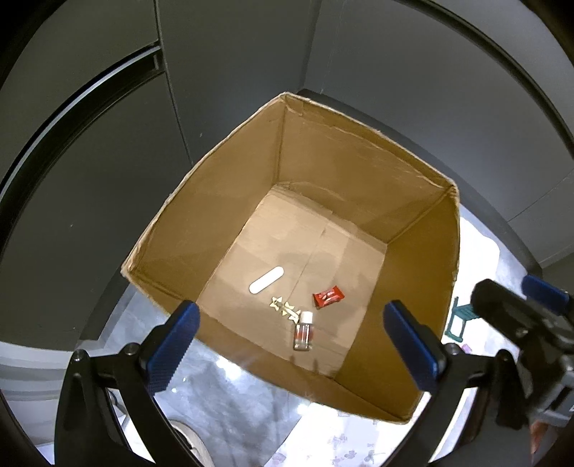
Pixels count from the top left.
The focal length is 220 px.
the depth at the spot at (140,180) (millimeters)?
Approximately 226 millimeters
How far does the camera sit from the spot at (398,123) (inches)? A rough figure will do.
Approximately 17 inches
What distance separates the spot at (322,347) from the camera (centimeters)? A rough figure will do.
Approximately 32 centimeters
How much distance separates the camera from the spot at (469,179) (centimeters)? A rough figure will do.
Approximately 41 centimeters
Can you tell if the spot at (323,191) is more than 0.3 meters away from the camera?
Yes
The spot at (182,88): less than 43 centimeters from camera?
Yes
